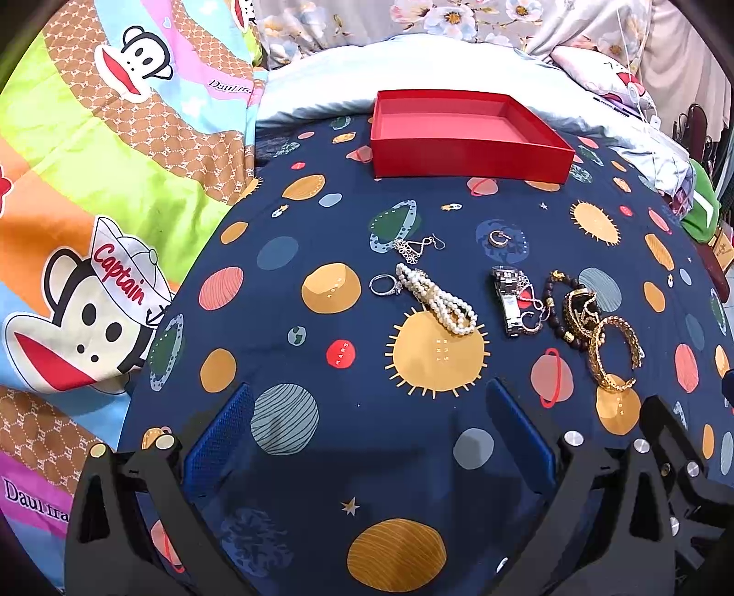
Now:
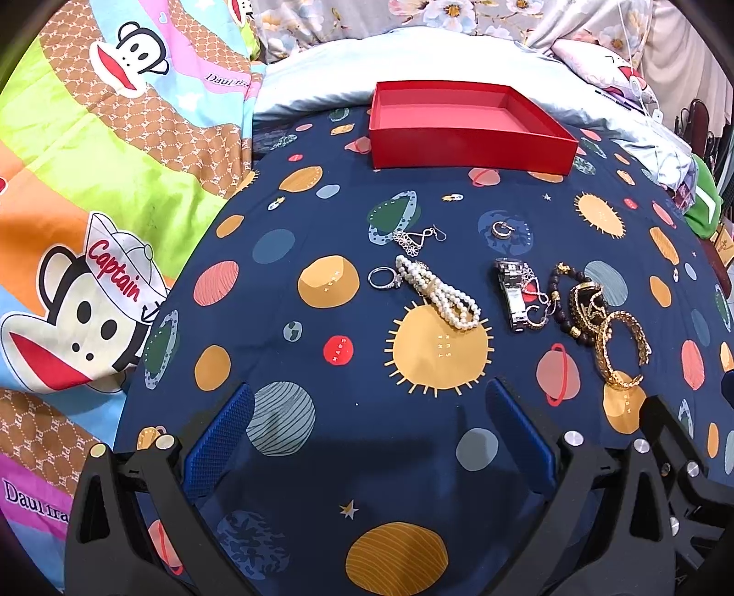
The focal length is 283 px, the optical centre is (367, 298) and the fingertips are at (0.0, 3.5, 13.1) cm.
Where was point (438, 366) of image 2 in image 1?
[436, 369]
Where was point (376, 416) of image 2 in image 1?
[376, 417]
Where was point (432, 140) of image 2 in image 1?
[432, 150]
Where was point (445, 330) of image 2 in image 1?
[443, 335]
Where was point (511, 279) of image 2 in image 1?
[506, 286]
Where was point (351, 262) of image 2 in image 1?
[353, 269]
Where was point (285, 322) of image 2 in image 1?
[289, 326]
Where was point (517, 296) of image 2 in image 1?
[512, 303]
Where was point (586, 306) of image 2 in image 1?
[580, 312]
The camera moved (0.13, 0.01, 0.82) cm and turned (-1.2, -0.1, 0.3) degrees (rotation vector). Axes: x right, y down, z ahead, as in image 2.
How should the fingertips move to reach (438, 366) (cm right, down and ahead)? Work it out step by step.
Same point in image 1: (436, 369)
Lens distortion: small
With the camera's turn undone = (436, 369) rotated by (1.2, 0.1, -0.3) degrees = (437, 362)
Parallax in y = 362 - 366 = -4 px, too small to triangulate
Depth ~ 16.2 cm
Right of the camera ~ 4.3 cm
Down from the camera ~ 4.1 cm
From the fingertips = (right, down, depth) - fingertips = (4.3, 4.1, 16.2) - (0.0, 3.5, 13.1) = (4.3, 0.6, 3.1) cm
Between the fingers? no
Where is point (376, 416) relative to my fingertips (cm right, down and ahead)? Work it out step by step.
Same point in image 1: (376, 417)
Lens distortion: small
With the camera's turn undone = (376, 417) rotated by (1.2, 0.1, -0.3) degrees = (377, 410)
Parallax in y = 410 - 416 = -6 px, too small to triangulate
Depth ~ 14.9 cm
Right of the camera ~ 0.5 cm
Down from the camera ~ 6.7 cm
From the fingertips = (right, down, depth) - fingertips = (0.5, 6.7, 14.9) - (0.0, 3.5, 13.1) = (0.5, 3.2, 1.8) cm
Between the fingers? no
